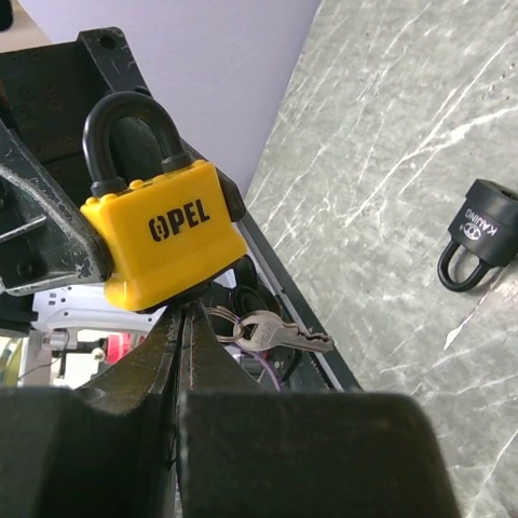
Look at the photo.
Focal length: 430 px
Q: Which direction on screen, down or up, brings the yellow padlock @ [168, 232] to the shackle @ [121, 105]?
A: Up.
Q: When the black padlock @ [494, 221] is moved to the shackle, is the motion up or down in the image?
A: Up.
Q: Does the yellow padlock @ [168, 232] span less than 3 cm in width? Yes or no?
A: No.
Q: Horizontal position check: is the yellow padlock @ [168, 232] right or left of the black padlock @ [494, 221] in the image?
A: Left.
